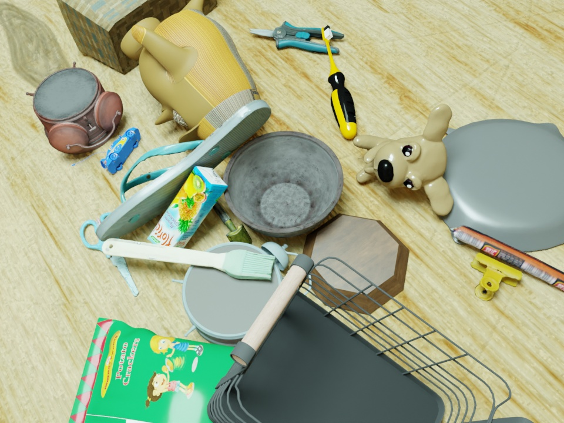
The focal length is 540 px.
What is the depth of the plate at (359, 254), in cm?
64.5
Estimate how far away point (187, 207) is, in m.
0.65
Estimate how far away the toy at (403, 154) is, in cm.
66.1
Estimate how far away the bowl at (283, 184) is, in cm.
68.0
